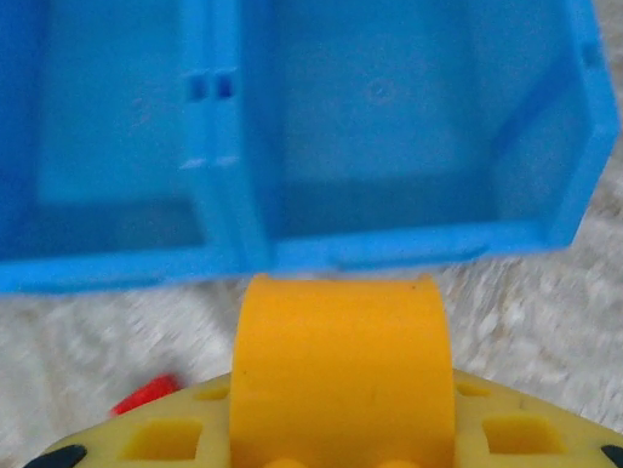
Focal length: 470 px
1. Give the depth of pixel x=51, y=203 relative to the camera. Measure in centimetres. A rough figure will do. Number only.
29
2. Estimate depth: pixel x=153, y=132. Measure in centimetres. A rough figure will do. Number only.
30
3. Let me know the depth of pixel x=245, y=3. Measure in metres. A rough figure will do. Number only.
0.21
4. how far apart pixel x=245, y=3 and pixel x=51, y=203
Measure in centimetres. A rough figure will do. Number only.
18
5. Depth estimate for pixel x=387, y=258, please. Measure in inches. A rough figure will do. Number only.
9
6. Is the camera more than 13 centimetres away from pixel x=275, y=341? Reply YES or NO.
NO
